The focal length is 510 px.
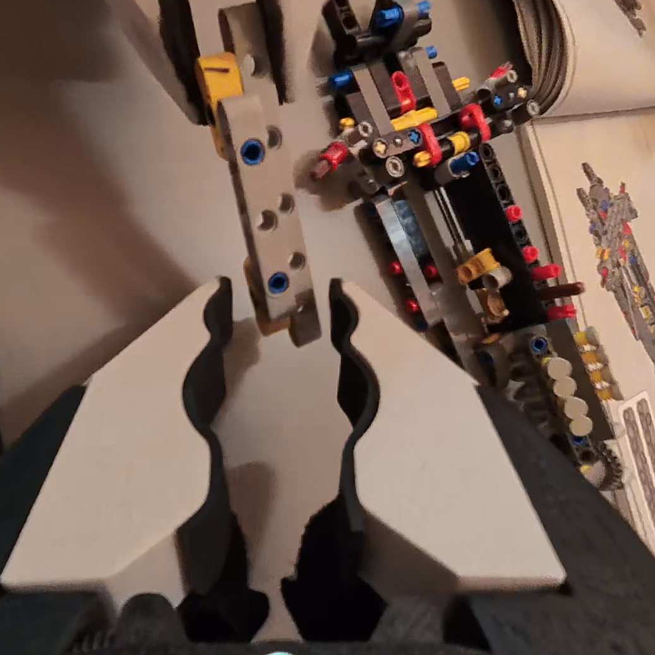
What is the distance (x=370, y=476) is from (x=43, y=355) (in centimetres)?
10.0

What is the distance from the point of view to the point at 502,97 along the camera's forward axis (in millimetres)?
209

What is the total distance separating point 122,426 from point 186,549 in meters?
0.025

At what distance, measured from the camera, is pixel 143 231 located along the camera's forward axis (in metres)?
0.150

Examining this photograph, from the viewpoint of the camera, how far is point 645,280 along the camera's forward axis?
29.8cm

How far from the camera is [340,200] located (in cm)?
19.4

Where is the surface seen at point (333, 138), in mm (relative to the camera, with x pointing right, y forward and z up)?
(1, 195, 72)

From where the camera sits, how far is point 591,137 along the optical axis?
0.285 m

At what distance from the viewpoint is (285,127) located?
18.4 cm

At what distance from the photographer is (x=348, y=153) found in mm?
180

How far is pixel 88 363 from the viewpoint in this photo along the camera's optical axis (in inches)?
5.38

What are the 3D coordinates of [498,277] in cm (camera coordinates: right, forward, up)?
(6.3, 19.7, 1.9)

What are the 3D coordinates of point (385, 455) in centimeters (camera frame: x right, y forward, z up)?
(0.9, 8.1, -2.0)

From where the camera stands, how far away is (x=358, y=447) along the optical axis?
0.082 metres
